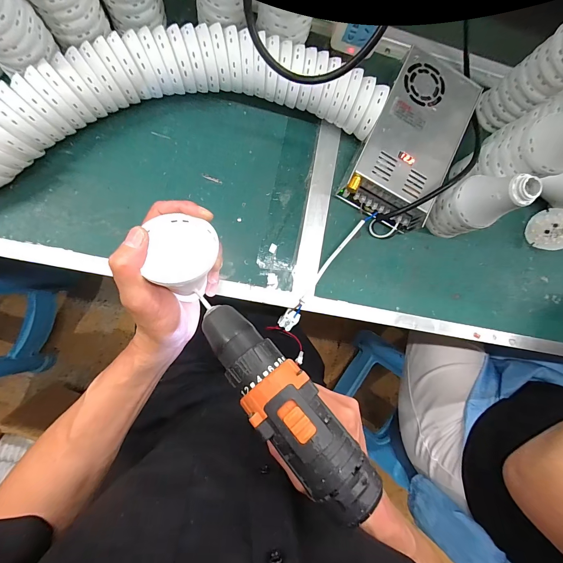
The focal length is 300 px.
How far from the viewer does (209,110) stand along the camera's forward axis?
39.6 cm

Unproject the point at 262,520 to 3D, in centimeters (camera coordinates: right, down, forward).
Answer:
(-1.4, 17.4, 21.9)

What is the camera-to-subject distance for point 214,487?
0.807ft

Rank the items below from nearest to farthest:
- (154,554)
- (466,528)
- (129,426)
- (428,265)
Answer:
(154,554) < (129,426) < (428,265) < (466,528)

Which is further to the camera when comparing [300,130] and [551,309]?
[551,309]

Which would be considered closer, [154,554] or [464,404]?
[154,554]

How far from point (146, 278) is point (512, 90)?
1.698 feet

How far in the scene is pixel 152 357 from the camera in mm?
265

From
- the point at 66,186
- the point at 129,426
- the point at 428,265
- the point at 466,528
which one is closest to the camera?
the point at 129,426

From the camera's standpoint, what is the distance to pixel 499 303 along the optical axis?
0.459 m

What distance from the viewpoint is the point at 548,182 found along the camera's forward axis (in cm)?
45.3

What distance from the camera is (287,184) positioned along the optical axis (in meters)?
0.407

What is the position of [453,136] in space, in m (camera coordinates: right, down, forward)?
(0.225, -0.189, 0.394)

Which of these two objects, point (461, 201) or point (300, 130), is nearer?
point (461, 201)

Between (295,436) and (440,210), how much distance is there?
35.2 cm

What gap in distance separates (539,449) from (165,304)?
0.480 meters

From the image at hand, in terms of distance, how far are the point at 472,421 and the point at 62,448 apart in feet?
2.042

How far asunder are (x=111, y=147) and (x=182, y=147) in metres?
0.085

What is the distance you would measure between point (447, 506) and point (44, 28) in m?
0.896

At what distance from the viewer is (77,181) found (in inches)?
14.53

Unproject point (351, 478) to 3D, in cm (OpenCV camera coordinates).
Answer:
(4.8, 13.5, 20.6)

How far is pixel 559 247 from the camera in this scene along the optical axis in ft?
1.427

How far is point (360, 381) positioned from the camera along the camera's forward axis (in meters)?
0.965
